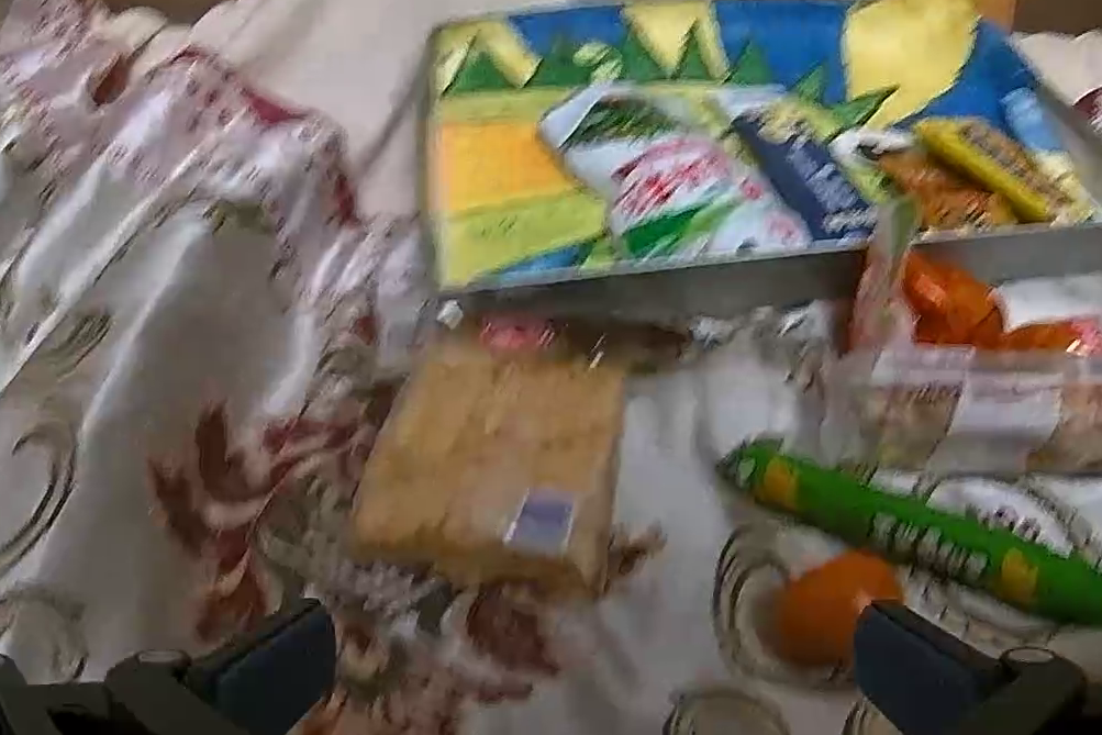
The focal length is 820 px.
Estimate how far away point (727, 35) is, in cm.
47.0
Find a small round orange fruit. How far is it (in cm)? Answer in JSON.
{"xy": [819, 607], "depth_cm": 20.1}
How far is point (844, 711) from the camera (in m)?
0.18
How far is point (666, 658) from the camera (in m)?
0.21
